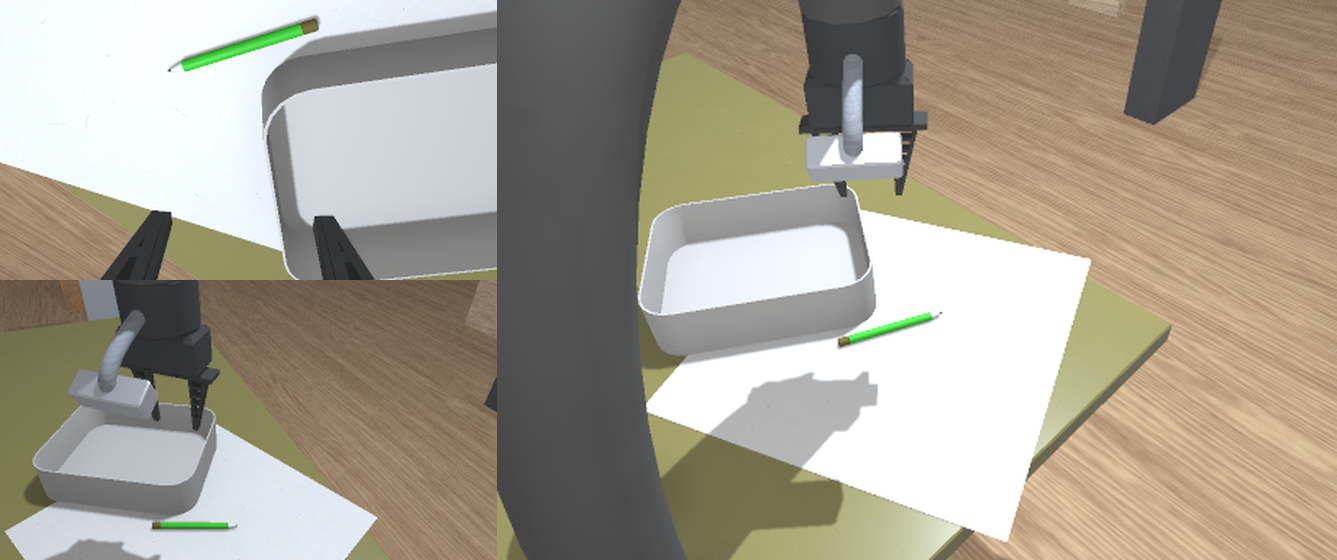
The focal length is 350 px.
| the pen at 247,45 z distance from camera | 26 centimeters |
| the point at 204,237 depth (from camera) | 39 centimeters |
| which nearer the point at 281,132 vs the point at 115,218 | The point at 281,132 |
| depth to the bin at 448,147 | 31 centimeters |
